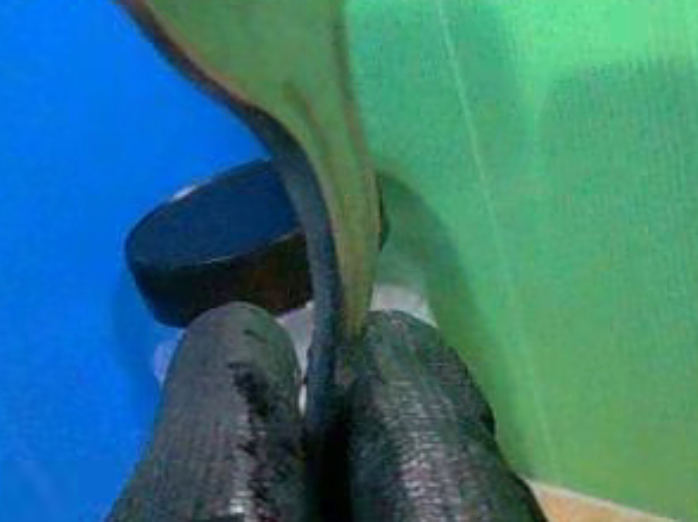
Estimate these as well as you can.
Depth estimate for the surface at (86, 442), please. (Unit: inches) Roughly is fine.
I'd say 15 inches.

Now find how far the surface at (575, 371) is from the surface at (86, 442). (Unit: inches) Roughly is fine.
About 8 inches, straight-line.

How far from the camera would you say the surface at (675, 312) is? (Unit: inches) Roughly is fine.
It's about 13 inches away.

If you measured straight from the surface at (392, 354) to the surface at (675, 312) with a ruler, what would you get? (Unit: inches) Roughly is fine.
Best guess: 11 inches.

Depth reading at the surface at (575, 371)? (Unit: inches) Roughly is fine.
The camera is 15 inches from the surface at (575, 371).

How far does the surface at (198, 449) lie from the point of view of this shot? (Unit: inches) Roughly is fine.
It's 3 inches away.

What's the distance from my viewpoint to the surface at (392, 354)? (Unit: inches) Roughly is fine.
Close to 3 inches.

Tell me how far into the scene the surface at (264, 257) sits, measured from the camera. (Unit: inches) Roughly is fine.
The camera is 12 inches from the surface at (264, 257).

